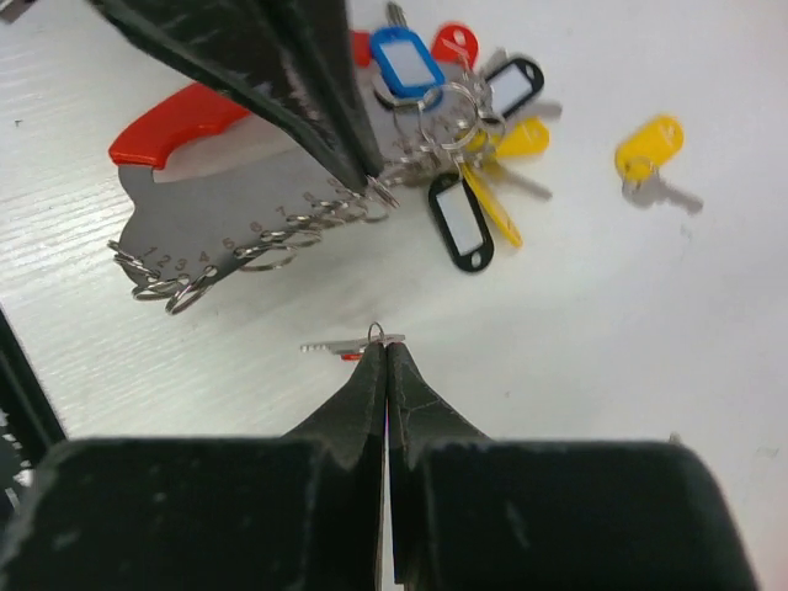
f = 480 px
Distance of the red tag at x=456, y=43 from the lens? Roughly is fine. Say it as you would aloud. Answer: Twenty-two centimetres.
how wide the yellow-tagged key at x=658, y=140 is? Roughly is fine. Say it as you would aloud. Answer: Two centimetres.
Need depth of the yellow-tagged key at x=658, y=140 from the camera. Roughly is fine. Say it as you would aloud. Answer: Twenty-five centimetres.
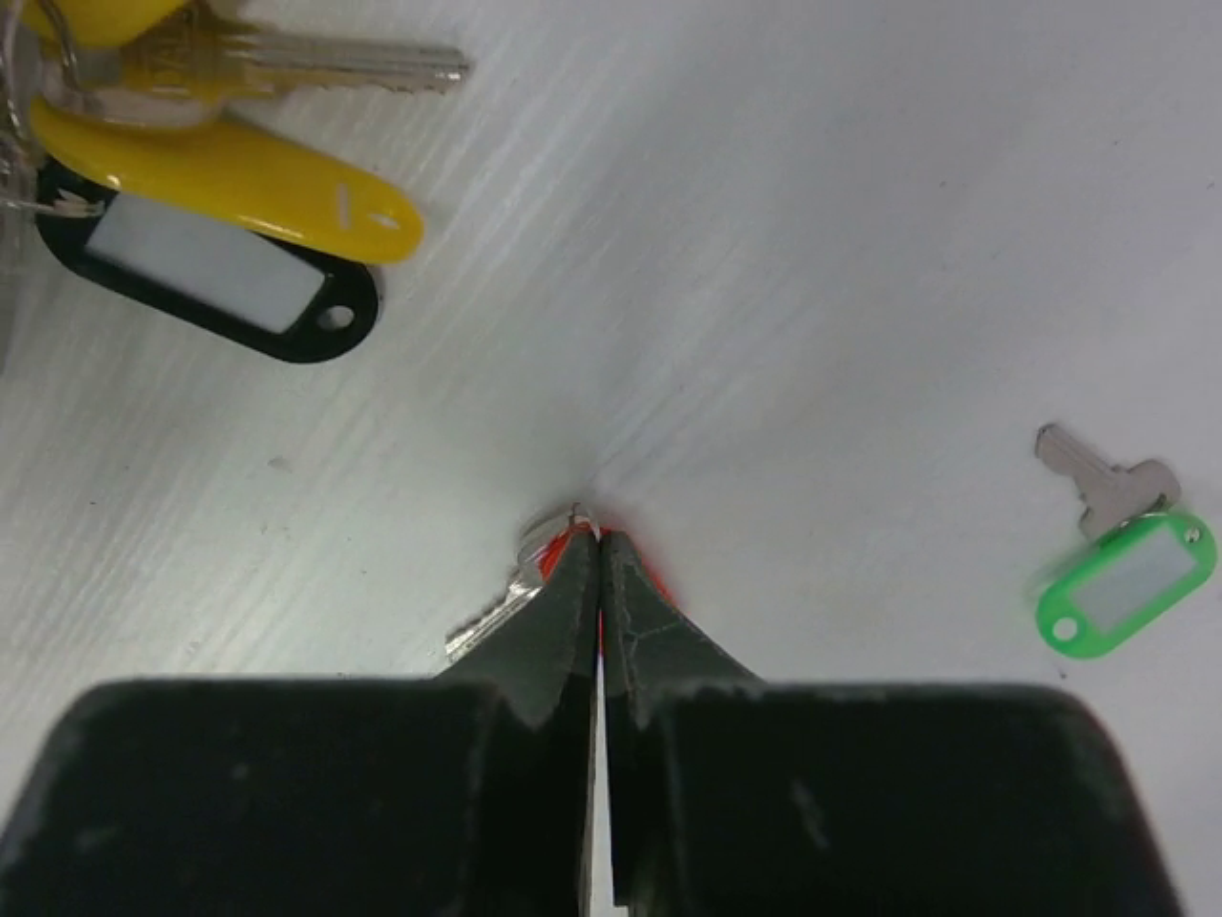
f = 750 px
Distance of the yellow-tagged key at x=235, y=172 from the lens? Roughly is fine. Say it as you would aloud. Answer: Ten centimetres.
how wide the green-tagged key at x=1142, y=568 is? Roughly is fine. Say it as you would aloud. Answer: Two centimetres.
Need depth of the green-tagged key at x=1142, y=568 from the camera. Roughly is fine. Say it as you would aloud. Answer: Nineteen centimetres.
